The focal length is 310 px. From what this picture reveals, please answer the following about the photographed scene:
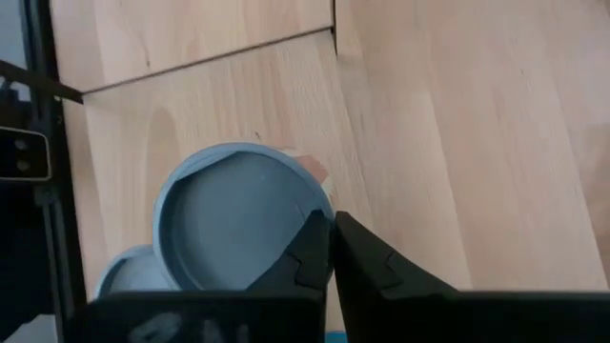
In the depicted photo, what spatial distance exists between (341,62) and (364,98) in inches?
1.45

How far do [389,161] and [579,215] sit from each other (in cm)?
14.5

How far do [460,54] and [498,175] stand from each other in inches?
3.98

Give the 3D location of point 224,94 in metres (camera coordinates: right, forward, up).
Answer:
(-0.057, 0.222, 0.055)

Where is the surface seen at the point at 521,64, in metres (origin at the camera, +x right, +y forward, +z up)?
(0.172, 0.240, 0.084)

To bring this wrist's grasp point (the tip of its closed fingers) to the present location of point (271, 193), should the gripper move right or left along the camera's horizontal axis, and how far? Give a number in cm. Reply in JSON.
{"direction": "left", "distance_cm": 2.2}

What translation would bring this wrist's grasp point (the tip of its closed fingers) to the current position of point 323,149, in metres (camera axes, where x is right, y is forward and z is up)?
(0.003, 0.102, 0.033)

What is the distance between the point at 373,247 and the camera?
0.242ft

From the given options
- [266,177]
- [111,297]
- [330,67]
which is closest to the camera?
[111,297]

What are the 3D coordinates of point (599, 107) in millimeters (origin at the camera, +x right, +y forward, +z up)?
(224, 231, 48)

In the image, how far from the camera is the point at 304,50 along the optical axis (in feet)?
0.713

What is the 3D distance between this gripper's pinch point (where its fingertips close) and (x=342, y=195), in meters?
0.100

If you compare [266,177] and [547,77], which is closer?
[266,177]

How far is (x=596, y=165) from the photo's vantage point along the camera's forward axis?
22.9 centimetres

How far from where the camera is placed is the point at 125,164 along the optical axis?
22.8 cm

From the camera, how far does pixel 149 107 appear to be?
0.752 feet

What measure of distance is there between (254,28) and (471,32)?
0.593ft

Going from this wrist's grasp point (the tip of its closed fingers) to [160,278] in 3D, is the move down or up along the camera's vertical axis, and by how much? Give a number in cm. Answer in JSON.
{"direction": "down", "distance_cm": 3.8}

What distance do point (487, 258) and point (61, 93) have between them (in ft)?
1.114

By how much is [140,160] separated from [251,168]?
0.523ft

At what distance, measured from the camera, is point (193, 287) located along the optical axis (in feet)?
0.355

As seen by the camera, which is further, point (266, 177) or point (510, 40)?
point (510, 40)

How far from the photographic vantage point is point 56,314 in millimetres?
275

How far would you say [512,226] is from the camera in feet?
0.767

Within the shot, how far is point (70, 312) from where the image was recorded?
0.272m

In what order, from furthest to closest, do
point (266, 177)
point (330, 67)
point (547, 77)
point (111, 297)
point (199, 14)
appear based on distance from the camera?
point (199, 14) > point (547, 77) > point (330, 67) > point (266, 177) > point (111, 297)

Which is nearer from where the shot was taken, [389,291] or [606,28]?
[389,291]
